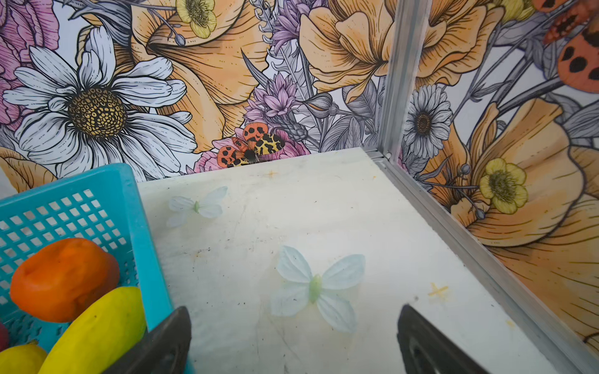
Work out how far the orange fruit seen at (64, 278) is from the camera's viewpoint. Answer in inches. I'd estimate 7.4 inches.
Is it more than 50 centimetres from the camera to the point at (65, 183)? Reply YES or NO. NO
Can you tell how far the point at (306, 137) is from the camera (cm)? I'd say 46.5 centimetres.
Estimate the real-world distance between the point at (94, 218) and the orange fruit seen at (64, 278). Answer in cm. Close to 8.7 centimetres.
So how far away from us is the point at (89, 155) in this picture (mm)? Depth: 425 millimetres.
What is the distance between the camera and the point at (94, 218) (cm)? It's roughly 25.5 centimetres from the lens.
